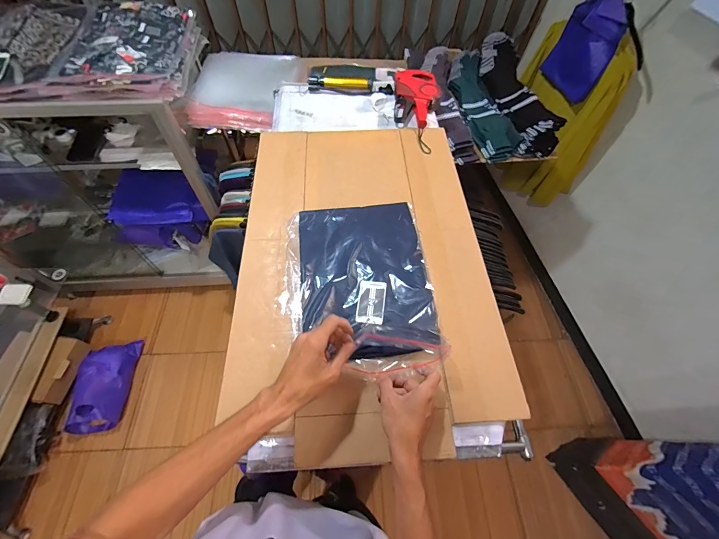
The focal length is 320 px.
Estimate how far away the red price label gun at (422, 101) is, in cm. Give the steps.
Endpoints: (395, 73), (431, 152)
True size ~ 24.5 cm
Size in the image = sqrt((431 - 395)**2 + (152 - 73)**2) = 87 px
Distance from the camera = focal length * true size / size in the image = 320 * 24.5 / 87 = 90.1 cm
